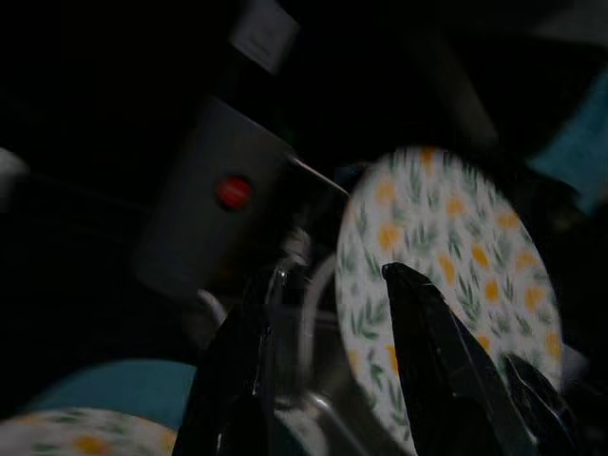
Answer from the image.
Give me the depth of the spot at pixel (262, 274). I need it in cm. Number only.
10.3
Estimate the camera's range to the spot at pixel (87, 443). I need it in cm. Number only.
21.2
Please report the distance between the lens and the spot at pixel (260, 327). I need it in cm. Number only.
8.1
